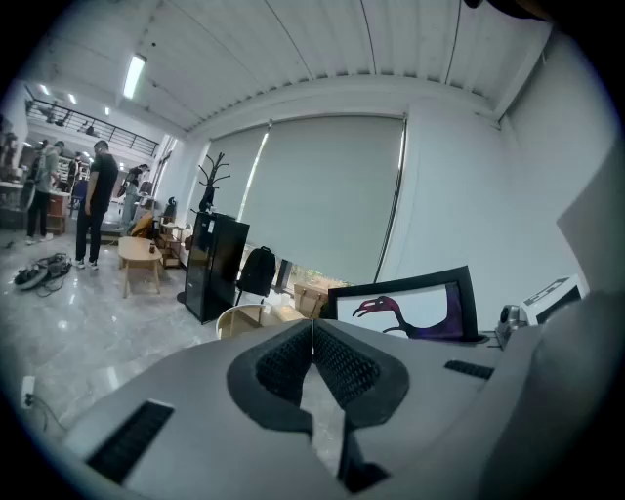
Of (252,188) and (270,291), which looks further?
(252,188)

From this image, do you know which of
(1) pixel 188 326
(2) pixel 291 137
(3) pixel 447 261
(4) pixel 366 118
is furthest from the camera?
(2) pixel 291 137

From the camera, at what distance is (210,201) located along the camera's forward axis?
4.718 ft

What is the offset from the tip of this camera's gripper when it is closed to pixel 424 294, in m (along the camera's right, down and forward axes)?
(0.130, 0.004, 0.041)

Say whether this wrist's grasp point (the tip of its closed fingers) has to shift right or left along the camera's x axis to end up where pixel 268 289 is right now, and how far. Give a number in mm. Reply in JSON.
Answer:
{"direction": "left", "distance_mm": 453}

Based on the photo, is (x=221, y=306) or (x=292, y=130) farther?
(x=292, y=130)

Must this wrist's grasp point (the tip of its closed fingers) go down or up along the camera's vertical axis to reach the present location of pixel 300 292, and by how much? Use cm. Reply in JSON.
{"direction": "down", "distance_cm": 36.1}

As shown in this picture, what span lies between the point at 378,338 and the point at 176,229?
3313 mm

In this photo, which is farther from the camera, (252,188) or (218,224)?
(252,188)

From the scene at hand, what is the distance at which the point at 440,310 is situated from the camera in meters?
0.13

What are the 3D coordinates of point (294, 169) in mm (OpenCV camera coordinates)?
(-200, -929, 1630)

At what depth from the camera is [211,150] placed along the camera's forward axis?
2491 mm

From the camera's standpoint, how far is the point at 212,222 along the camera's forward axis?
1.17m

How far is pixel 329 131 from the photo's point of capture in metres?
1.50

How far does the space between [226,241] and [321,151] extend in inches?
55.55

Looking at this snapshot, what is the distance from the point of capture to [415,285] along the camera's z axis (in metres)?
0.16

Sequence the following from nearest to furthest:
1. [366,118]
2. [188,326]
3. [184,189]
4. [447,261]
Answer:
[447,261], [188,326], [366,118], [184,189]

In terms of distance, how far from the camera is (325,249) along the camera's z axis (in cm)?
142.9

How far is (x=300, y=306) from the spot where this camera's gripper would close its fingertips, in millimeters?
1267

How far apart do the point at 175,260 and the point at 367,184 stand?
10.540 feet

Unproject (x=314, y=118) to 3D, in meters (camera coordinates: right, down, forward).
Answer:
(0.048, -1.702, 1.584)

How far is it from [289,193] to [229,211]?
3.452 feet

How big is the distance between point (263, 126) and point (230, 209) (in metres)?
1.46

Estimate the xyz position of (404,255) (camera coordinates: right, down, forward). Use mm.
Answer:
(674, 57, 961)

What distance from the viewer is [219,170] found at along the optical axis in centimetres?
224.3

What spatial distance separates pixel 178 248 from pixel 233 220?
1.97m

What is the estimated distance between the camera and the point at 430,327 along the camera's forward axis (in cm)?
13.9
